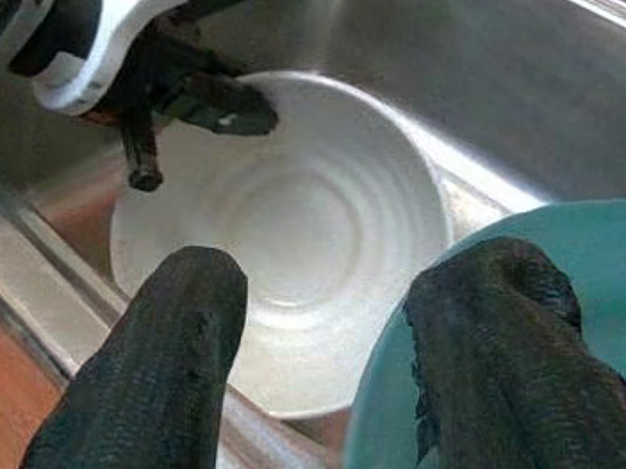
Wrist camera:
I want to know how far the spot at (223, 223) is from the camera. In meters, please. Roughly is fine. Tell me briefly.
Estimated at 0.39 m.
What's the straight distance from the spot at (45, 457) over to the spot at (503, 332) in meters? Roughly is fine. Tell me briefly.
Straight line: 0.05 m.
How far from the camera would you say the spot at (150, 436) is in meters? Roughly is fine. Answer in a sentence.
It's roughly 0.07 m from the lens.
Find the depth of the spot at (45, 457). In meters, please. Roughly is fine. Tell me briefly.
Close to 0.06 m.
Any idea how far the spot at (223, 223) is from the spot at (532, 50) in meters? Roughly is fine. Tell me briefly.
0.24 m or so.
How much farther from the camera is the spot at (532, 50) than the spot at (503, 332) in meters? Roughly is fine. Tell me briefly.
Looks like 0.39 m.
